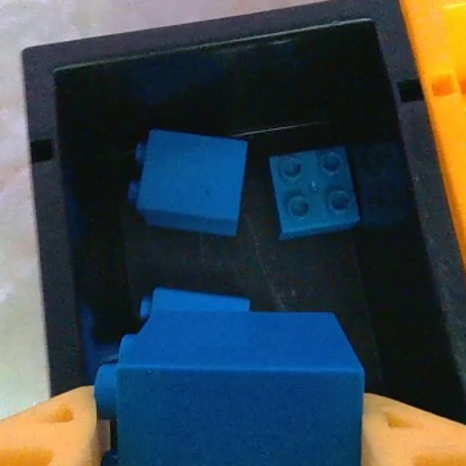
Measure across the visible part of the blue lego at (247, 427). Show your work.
Actual size ≈ 3.5 cm
Edges: (117, 427), (360, 427)
Size in pixels = 360 − 117 = 243 px
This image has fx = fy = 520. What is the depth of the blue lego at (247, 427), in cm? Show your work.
Depth = focal length × actual size ÷ size in pixels = 520 × 3.5 ÷ 243 = 7.5 cm
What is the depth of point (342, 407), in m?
0.075
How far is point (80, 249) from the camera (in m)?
0.158
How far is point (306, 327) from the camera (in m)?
0.090
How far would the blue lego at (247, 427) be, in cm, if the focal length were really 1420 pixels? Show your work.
Depth = focal length × actual size ÷ size in pixels = 1420 × 3.5 ÷ 243 = 20.5 cm
